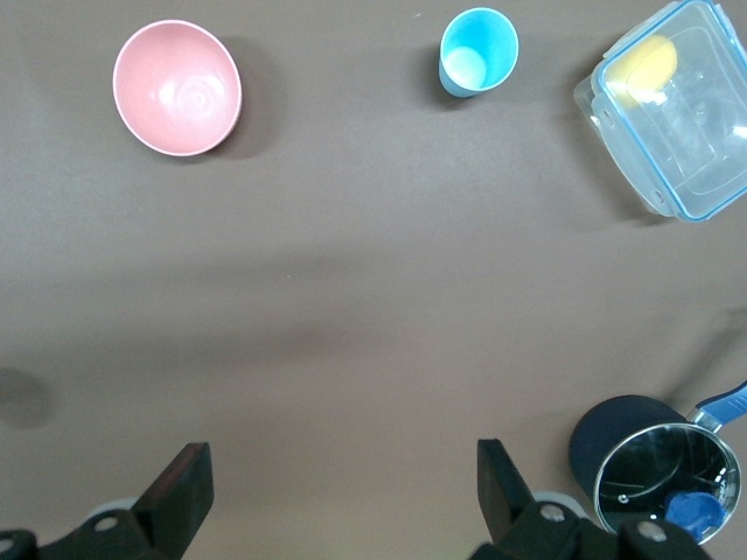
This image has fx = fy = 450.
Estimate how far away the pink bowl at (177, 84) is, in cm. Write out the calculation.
True size ~ 13.3 cm
Edge pixels: (133, 132), (221, 44)
Size in pixels = sqrt((221 - 133)**2 + (132 - 44)**2) = 124 px
Distance = focal length * true size / size in pixels = 450 * 13.3 / 124 = 48.3 cm
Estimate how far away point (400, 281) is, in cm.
56.0
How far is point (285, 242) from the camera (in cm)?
55.1
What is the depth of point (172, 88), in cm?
50.5
